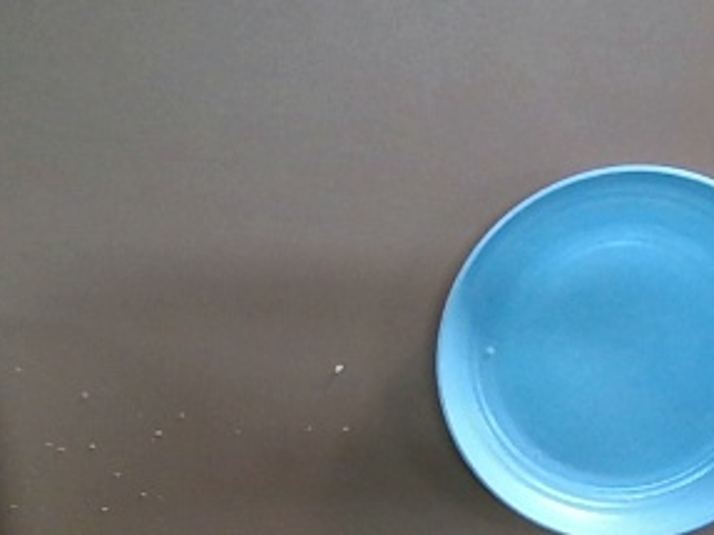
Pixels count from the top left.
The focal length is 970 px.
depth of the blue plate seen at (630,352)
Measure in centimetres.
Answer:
About 49.7 cm.
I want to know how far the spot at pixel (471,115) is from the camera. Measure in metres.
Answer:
Maybe 0.492 m.
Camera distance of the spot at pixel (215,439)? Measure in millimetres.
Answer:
Approximately 523 mm.
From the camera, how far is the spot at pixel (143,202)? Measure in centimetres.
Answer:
That's 50.8 cm.
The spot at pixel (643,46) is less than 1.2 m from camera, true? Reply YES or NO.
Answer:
YES
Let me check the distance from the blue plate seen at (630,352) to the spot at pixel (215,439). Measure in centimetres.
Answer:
roughly 22.7 cm
